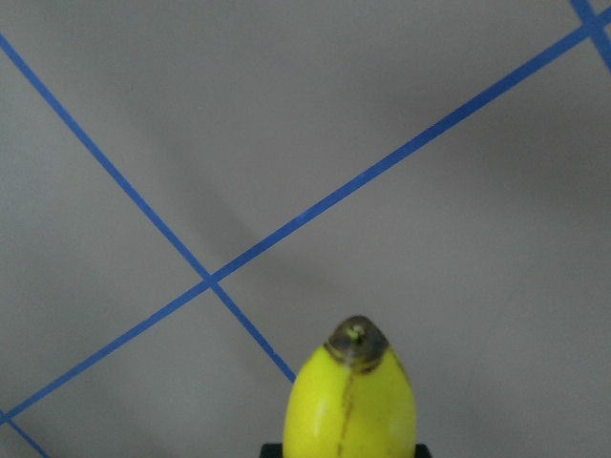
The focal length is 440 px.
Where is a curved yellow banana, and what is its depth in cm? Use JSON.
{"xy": [350, 409], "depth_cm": 14.0}
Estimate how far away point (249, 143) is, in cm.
38.9
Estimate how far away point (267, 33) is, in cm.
35.2
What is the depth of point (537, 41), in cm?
32.1
